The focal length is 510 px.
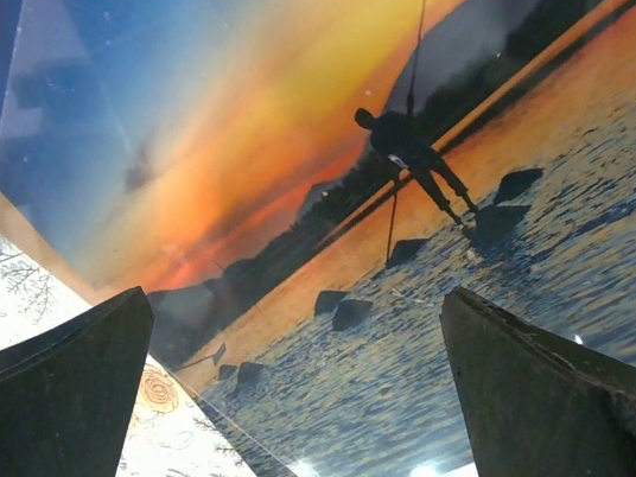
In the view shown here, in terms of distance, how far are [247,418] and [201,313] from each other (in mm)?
54

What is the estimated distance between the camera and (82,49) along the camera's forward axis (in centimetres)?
18.9

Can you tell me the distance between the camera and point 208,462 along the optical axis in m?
0.262

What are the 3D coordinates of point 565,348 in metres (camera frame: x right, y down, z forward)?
(0.046, 0.020, 0.097)

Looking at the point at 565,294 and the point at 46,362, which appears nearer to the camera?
the point at 46,362

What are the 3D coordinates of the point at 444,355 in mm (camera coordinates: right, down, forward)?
(45, 42, 185)

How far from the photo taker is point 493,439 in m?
0.112

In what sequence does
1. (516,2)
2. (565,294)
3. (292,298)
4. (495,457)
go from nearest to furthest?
1. (495,457)
2. (516,2)
3. (565,294)
4. (292,298)

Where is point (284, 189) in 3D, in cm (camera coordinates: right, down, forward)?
(-1.2, -1.8, 18.3)

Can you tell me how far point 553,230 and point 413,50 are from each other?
0.223 feet

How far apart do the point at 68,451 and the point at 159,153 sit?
125 millimetres

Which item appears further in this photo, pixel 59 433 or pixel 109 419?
pixel 109 419

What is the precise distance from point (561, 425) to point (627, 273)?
0.293 feet

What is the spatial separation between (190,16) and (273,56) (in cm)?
3.3

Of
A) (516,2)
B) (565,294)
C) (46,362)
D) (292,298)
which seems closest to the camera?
(46,362)

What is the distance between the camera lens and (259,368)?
0.720 ft

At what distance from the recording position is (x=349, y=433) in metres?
0.214

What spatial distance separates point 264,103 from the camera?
173mm

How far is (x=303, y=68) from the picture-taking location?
164 millimetres

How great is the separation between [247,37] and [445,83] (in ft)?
0.215

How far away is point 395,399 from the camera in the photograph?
7.87 inches

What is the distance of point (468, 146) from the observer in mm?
156

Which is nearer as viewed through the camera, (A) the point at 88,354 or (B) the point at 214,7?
(A) the point at 88,354
